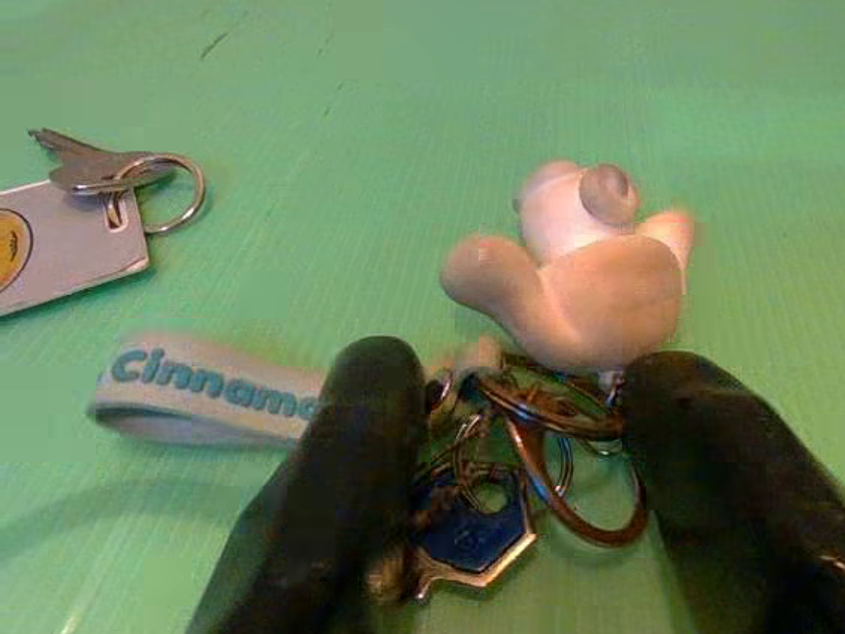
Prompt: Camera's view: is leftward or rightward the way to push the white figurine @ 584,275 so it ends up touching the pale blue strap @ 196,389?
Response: Leftward

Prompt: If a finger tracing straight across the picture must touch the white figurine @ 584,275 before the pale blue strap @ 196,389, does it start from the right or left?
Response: Right

